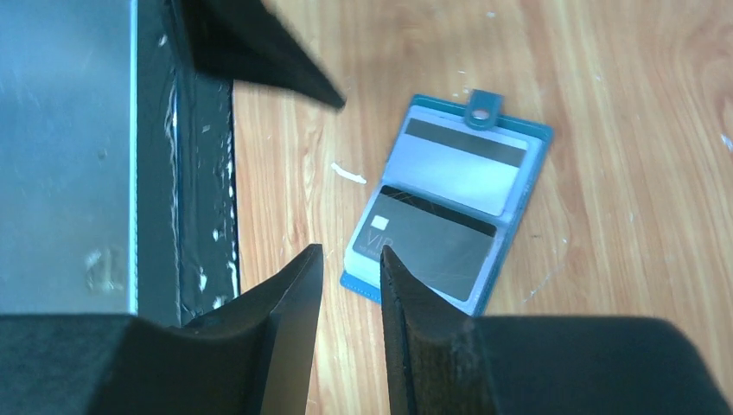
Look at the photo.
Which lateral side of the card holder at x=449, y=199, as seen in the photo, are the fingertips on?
left
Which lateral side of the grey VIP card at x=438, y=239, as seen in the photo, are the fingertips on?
left
